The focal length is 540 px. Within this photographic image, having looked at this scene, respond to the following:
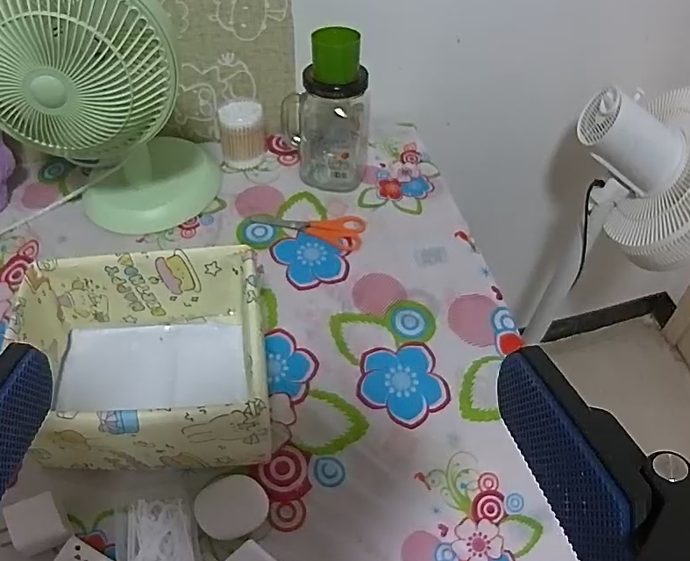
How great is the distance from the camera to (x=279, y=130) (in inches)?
28.79

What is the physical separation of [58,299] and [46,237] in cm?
17.5

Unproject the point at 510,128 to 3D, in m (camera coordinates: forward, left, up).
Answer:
(0.825, -0.274, 0.236)

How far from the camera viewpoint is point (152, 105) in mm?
448

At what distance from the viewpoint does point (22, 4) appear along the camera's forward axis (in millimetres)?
338

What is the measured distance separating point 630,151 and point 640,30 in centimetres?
25.3

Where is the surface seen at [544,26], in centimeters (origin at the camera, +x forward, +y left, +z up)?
(69.8, -30.7, 35.9)

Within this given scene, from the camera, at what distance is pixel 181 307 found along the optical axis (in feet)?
1.546

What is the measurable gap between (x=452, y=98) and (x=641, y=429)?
103.8cm

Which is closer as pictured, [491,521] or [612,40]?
[491,521]

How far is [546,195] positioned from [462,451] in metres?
0.663

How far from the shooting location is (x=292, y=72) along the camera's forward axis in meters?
0.674

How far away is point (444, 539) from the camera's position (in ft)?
1.252

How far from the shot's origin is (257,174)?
2.183 feet

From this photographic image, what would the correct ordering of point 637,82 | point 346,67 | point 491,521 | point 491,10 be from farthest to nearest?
point 637,82, point 491,10, point 346,67, point 491,521

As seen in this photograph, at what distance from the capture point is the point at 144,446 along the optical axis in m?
0.359

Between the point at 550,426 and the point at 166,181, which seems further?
the point at 166,181

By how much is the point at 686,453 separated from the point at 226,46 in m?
1.427

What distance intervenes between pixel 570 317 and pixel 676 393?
40.9 centimetres

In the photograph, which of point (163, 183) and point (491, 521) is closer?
point (491, 521)

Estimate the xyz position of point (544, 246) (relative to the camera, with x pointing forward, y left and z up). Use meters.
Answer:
(1.071, -0.417, 0.060)

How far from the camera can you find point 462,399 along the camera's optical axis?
1.529 feet

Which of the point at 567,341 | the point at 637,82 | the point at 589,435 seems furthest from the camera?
the point at 567,341
